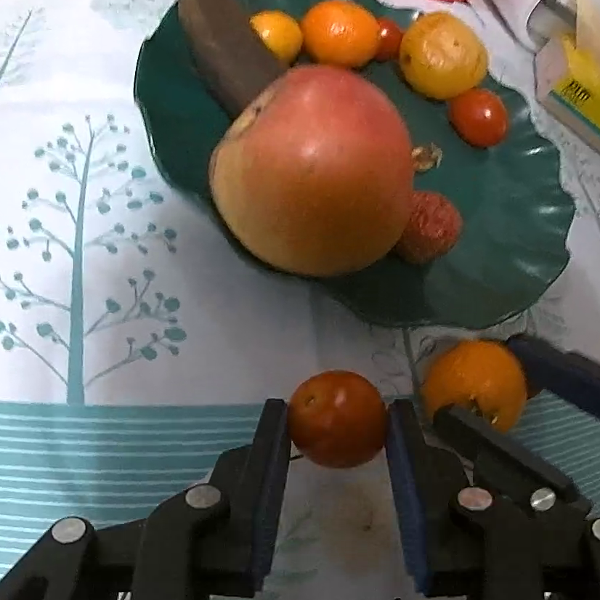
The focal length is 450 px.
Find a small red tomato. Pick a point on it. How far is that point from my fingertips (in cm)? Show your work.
Where the fingertips would meet: at (329, 418), depth ≈ 13.1 cm
Small red tomato: at (335, 420), depth ≈ 11.4 cm
Ahead = object depth - fingertip depth = 11.4 - 13.1 = -1.7 cm
Right of the fingertips ≈ 0.1 cm
Down from the fingertips ≈ -0.4 cm
Distance = sqrt(ahead^2 + right^2 + down^2) = sqrt((-1.7)^2 + 0.1^2 + (-0.4)^2) = 1.7 cm
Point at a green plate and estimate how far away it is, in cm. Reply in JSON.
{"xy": [516, 210], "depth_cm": 23.1}
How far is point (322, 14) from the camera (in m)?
0.206
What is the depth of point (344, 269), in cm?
13.9
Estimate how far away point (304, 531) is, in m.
0.138
